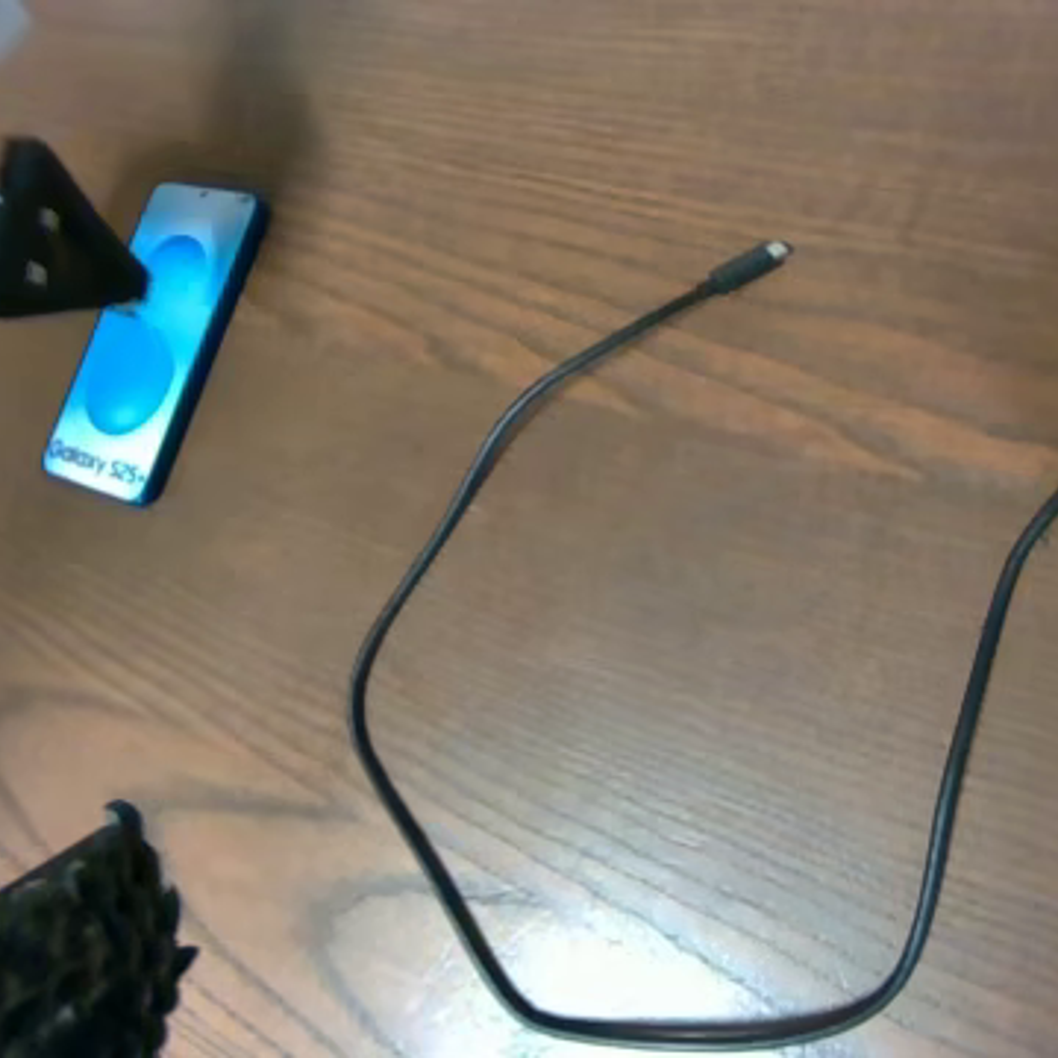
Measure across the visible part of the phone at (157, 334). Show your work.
True size ≈ 15.3 cm
Opposite edges: (96, 489), (215, 189)
Apparent size = √((215 − 96)² + (489 − 189)²) = 323 px
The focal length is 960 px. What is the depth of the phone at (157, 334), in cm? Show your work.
Distance from the camera = focal length × true size ÷ apparent size = 960 × 15.3 ÷ 323 = 45.5 cm
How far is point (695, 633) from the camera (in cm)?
33.5
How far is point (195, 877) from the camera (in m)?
0.38
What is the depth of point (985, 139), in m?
0.34
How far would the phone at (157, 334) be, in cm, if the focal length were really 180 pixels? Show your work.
Distance from the camera = focal length × true size ÷ apparent size = 180 × 15.3 ÷ 323 = 8.5 cm
